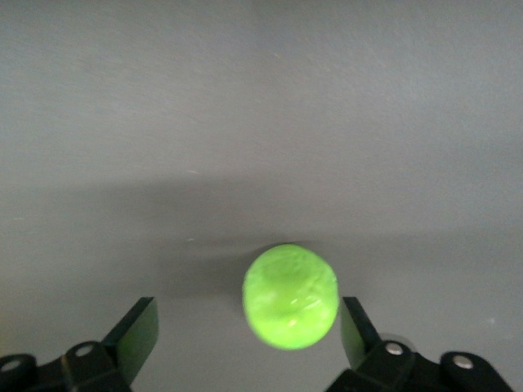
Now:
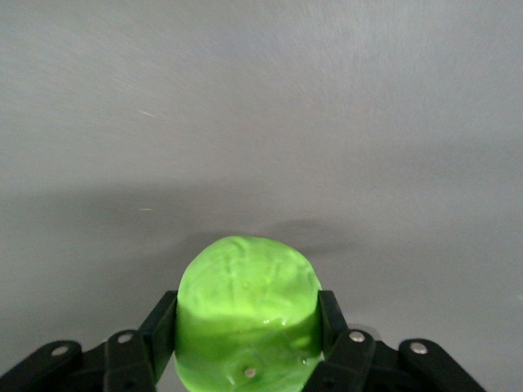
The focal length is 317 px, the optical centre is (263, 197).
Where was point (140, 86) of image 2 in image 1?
[185, 151]
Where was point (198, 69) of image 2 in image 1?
[228, 139]
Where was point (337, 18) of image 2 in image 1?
[333, 102]
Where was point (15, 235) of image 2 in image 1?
[94, 255]
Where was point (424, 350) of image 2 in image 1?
on the gripper
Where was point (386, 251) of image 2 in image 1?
[374, 278]
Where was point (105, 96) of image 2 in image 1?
[160, 159]
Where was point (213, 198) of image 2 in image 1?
[237, 233]
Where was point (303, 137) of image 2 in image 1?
[306, 190]
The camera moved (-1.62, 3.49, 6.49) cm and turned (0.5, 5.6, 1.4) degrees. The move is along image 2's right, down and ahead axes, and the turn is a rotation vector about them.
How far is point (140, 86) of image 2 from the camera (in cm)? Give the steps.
Same point in image 1: (185, 151)
Lens distortion: small
Corrected for the turn = (185, 151) rotated by (-0.5, -5.6, -1.4) degrees = (150, 155)
Parallax in y = 155 - 86 = 69 px
Pixels from centre = 155 - 197 = -42 px
Depth = (focal length * move down - pixels from centre * move ahead) / parallax = (317 * 3.49 - (-42) * 6.49) / 69 = (1106.33 - (-272.58)) / 69 = 1378.91 / 69 = 20.0 cm
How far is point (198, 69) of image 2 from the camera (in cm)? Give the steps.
Same point in image 1: (228, 139)
Lens distortion: small
Corrected for the turn = (228, 139) rotated by (-0.5, -5.6, -1.4) degrees = (195, 142)
Parallax in y = 142 - 69 = 73 px
Pixels from centre = 142 - 197 = -55 px
Depth = (focal length * move down - pixels from centre * move ahead) / parallax = (317 * 3.49 - (-55) * 6.49) / 73 = (1106.33 - (-356.95)) / 73 = 1463.28 / 73 = 20.0 cm
